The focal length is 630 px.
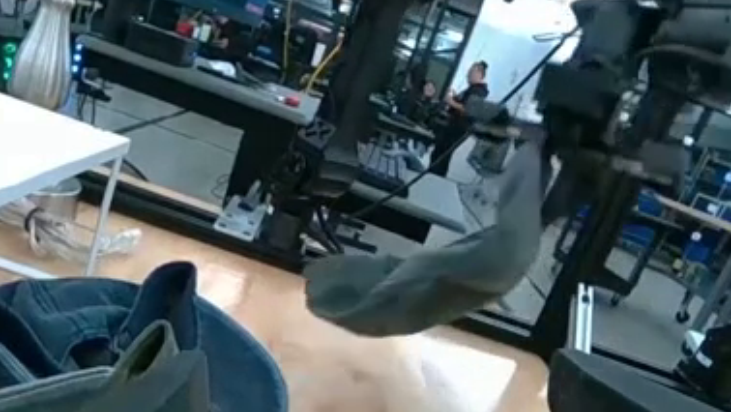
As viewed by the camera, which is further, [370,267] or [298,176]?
[298,176]

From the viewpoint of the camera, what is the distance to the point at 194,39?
1255 millimetres

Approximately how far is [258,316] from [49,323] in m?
0.222

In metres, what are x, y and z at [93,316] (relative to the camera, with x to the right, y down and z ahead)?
(-0.203, 0.082, 0.447)

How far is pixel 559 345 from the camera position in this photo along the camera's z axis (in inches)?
31.70

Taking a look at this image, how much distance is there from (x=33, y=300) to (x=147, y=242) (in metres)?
0.266

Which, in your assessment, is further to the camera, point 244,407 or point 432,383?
point 432,383

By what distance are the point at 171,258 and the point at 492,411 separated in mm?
369

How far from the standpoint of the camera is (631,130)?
1.653ft

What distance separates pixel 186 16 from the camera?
1.321m

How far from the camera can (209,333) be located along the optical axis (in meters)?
0.429

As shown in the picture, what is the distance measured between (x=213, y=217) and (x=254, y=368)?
0.423 m

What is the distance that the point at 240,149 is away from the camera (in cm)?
117.0

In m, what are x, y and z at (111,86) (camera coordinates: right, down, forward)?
(-0.496, -0.232, 1.206)

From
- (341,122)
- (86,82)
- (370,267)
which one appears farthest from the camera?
(86,82)

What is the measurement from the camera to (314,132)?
0.739m

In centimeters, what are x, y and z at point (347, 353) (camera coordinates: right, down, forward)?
(-1.8, 14.2, 59.6)

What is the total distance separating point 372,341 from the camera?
646 millimetres

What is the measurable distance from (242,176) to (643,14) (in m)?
0.802

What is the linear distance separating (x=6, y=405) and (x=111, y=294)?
0.244 meters

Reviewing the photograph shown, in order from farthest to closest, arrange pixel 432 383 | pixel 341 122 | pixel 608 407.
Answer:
pixel 341 122 > pixel 432 383 > pixel 608 407

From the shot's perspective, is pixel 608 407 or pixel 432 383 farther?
pixel 432 383

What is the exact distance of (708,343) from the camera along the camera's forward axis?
0.880m
